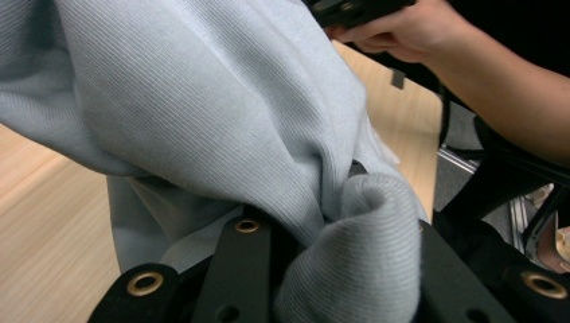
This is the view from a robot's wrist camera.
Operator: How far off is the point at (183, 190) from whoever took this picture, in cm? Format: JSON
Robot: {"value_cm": 9.3}
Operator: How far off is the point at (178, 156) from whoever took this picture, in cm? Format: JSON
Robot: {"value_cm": 7.8}
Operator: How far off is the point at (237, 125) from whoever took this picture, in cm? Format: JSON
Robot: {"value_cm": 8.0}
